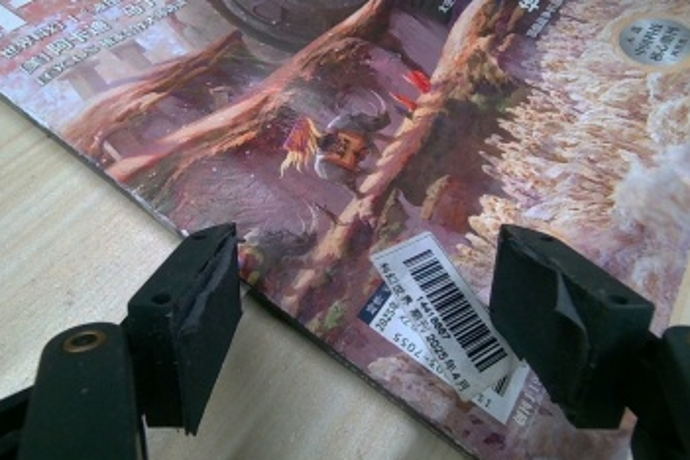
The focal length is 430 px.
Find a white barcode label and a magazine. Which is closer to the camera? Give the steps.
White barcode label: at (441, 305), depth ≈ 11.0 cm
Magazine: at (376, 126), depth ≈ 13.9 cm
Compare the depths: 11.0 < 13.9
Closer: white barcode label
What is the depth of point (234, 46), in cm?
15.1
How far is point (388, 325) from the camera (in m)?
0.106
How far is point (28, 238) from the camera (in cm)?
11.1
